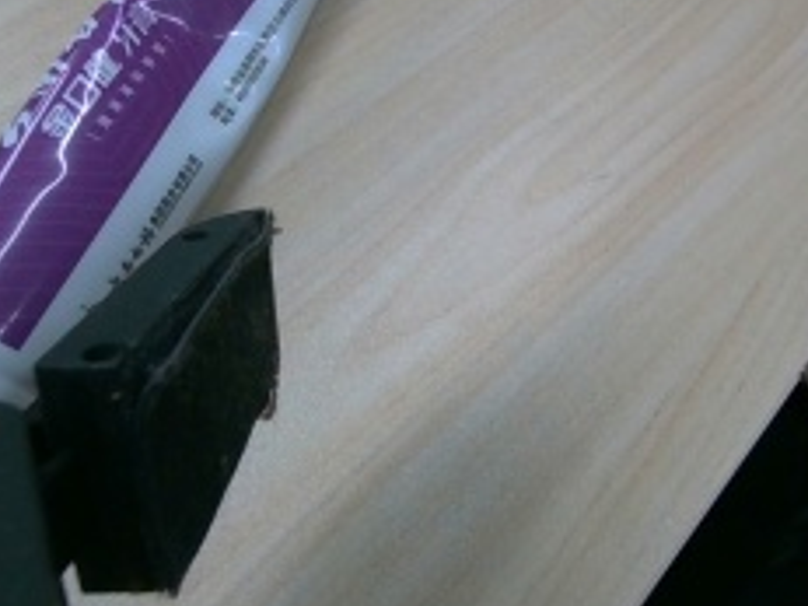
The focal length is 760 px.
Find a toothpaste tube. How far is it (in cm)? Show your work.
Pixel: (120, 138)
Endpoints: (44, 77), (205, 194)
Apparent size = √((205 - 44)² + (194 - 77)²) = 199 px
Physical size ≈ 3.6 cm
Depth = focal length · physical size / apparent size = 760 · 3.6 / 199 = 13.7 cm
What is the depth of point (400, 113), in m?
0.178
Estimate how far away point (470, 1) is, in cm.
20.2
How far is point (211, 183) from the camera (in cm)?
15.5
